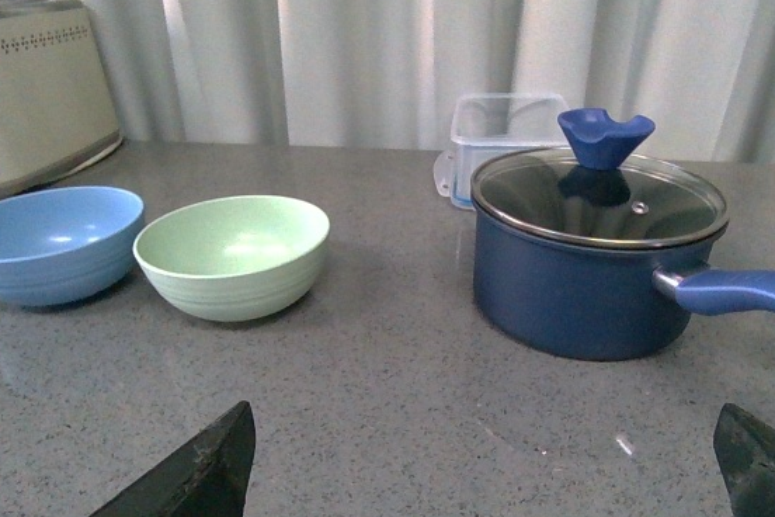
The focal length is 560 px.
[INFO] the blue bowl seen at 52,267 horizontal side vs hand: left
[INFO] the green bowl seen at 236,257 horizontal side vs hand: left
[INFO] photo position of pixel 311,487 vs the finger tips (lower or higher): lower
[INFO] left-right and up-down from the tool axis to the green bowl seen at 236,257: 17 centimetres left, then 14 centimetres down
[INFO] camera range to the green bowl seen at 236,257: 46 centimetres
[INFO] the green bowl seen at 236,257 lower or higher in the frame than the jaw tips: higher
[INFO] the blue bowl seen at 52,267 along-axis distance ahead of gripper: 26 centimetres
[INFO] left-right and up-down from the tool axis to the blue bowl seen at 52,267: 26 centimetres left, then 10 centimetres down
